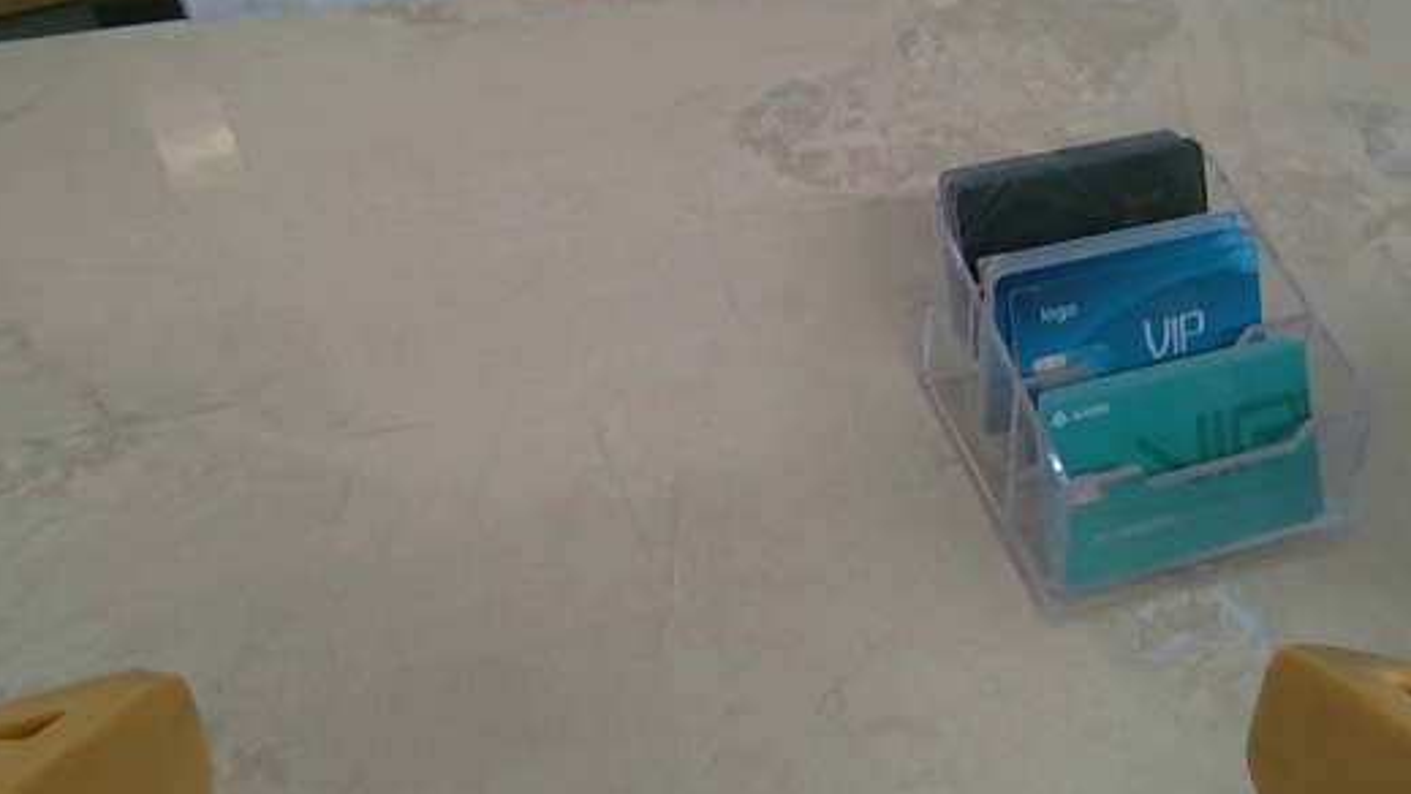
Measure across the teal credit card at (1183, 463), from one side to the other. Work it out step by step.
Real span ~ 5.8 cm
Edge pixels: (1161, 365), (1205, 553)
Span in pixels = sqrt((1205 - 1161)**2 + (553 - 365)**2) = 193 px
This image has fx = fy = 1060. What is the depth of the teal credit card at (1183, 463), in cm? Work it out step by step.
Depth = focal length * real span / span in pixels = 1060 * 5.8 / 193 = 31.9 cm
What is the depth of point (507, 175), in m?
0.44
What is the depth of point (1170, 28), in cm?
52.2
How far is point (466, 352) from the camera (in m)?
0.38
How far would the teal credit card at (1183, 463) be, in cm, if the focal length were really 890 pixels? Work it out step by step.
Depth = focal length * real span / span in pixels = 890 * 5.8 / 193 = 26.7 cm
